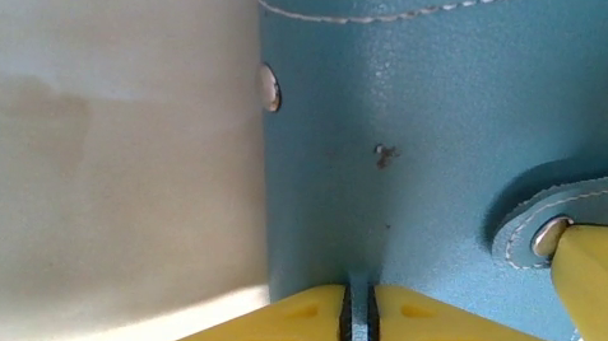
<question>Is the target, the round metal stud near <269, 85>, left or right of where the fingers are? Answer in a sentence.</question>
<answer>To line up with the round metal stud near <269, 85>, the gripper must shift left.</answer>
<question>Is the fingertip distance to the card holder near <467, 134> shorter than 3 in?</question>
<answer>yes</answer>
